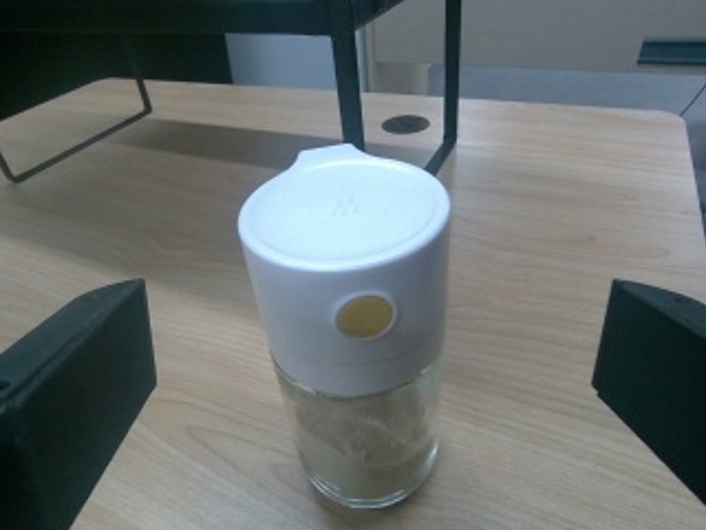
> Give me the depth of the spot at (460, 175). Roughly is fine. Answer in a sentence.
Its depth is about 18 in.
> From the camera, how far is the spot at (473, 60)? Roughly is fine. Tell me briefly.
61 in from the camera.
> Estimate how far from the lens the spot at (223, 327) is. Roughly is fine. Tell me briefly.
Roughly 12 in.
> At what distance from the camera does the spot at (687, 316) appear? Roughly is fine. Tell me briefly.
Somewhere near 3 in.
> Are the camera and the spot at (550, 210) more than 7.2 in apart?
Yes.
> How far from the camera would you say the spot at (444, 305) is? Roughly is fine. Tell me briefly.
Close to 6 in.
